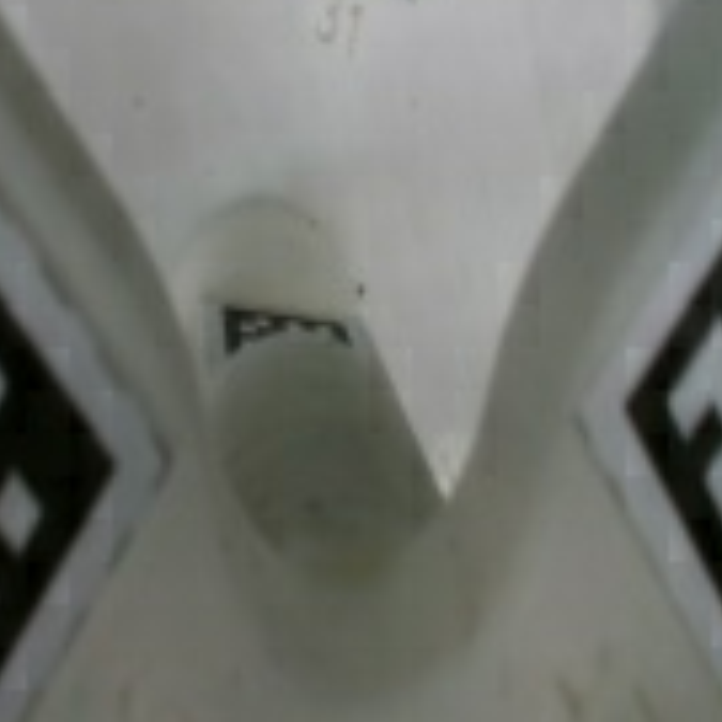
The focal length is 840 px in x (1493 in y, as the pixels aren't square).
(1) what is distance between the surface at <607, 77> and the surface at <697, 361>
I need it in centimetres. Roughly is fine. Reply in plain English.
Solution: The direct distance between the surface at <607, 77> and the surface at <697, 361> works out to 12 cm.
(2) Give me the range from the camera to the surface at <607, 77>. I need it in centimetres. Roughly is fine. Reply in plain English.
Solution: The estimated depth of the surface at <607, 77> from the camera is 17 cm.
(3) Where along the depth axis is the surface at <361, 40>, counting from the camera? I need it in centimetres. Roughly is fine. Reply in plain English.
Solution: The distance between the lens and the surface at <361, 40> is 16 cm.
